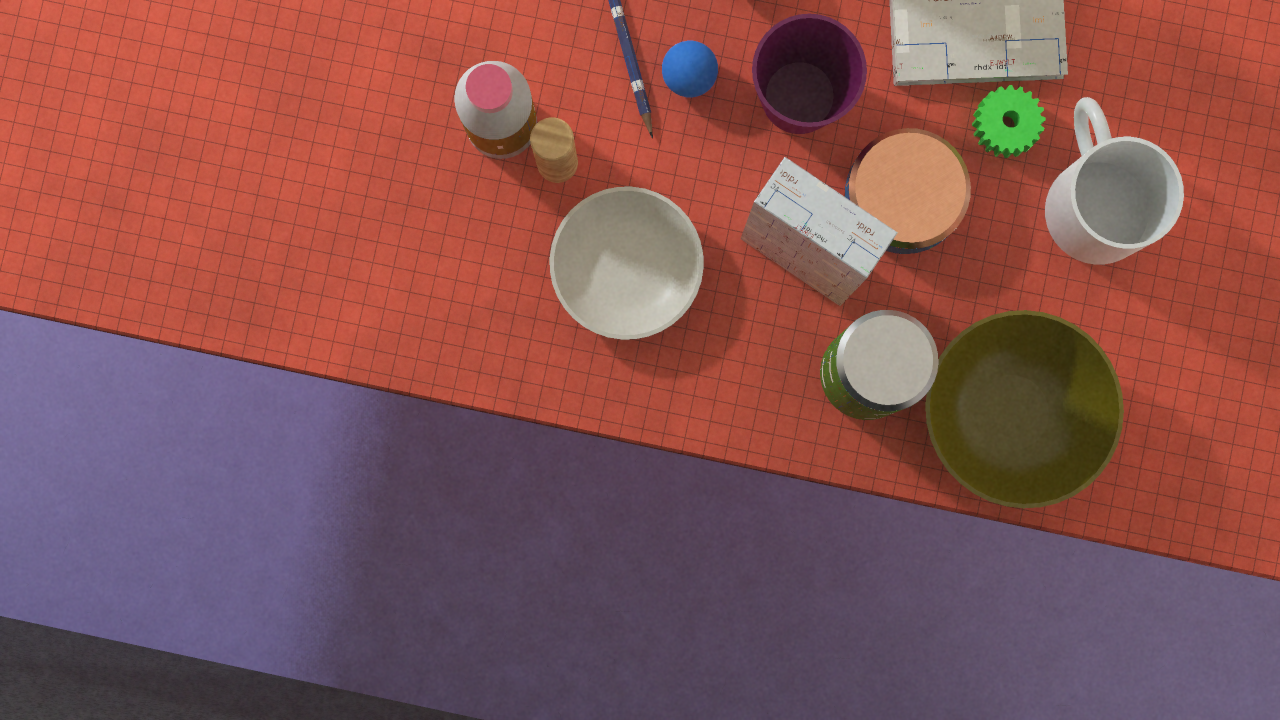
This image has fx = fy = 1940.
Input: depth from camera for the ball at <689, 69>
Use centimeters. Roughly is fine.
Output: 135 centimetres
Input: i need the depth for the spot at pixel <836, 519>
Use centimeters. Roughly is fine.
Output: 208 centimetres
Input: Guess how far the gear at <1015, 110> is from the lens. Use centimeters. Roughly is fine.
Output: 137 centimetres
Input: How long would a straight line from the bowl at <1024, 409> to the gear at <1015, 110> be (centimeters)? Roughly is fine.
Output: 21 centimetres
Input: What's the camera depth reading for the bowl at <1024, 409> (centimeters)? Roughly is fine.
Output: 137 centimetres
